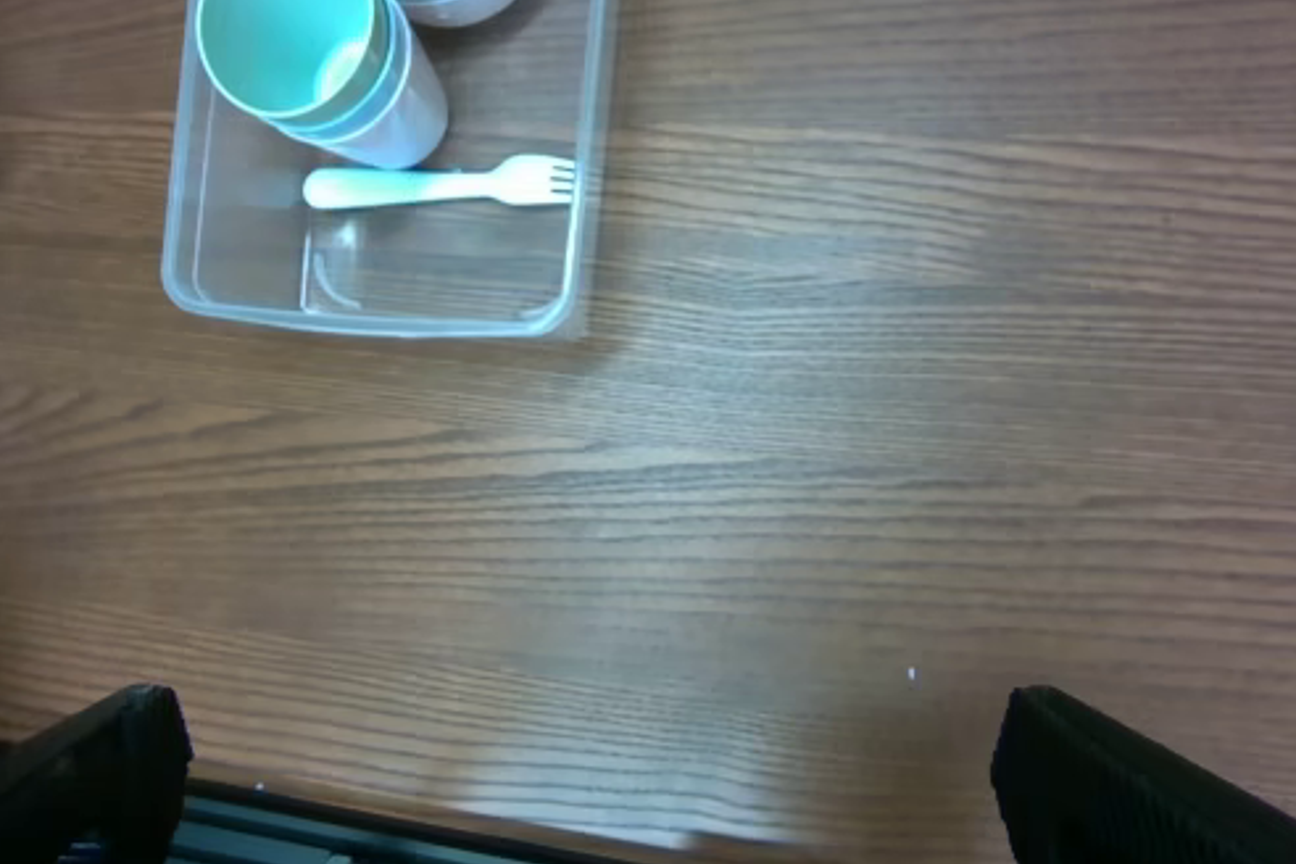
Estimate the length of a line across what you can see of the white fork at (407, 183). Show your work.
Actual span: about 14.6 cm
Edge pixels: (304, 186), (575, 179)
Apparent span = sqrt((575 - 304)^2 + (186 - 179)^2) = 271 px
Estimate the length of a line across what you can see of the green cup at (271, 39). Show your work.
Actual span: about 7.6 cm
Edge pixels: (198, 39), (388, 39)
Apparent span = 388 - 198 = 190 px
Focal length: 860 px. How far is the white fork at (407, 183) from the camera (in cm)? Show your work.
Depth = focal length * actual span / apparent span = 860 * 14.6 / 271 = 46.3 cm
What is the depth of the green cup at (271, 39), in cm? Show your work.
Depth = focal length * actual span / apparent span = 860 * 7.6 / 190 = 34.4 cm
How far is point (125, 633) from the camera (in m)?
0.477
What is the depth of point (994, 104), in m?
0.402
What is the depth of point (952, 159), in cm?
40.5
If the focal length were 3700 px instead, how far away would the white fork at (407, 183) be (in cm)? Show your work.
Depth = focal length * actual span / apparent span = 3700 * 14.6 / 271 = 199.3 cm
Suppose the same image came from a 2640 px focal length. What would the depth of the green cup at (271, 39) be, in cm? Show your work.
Depth = focal length * actual span / apparent span = 2640 * 7.6 / 190 = 105.6 cm
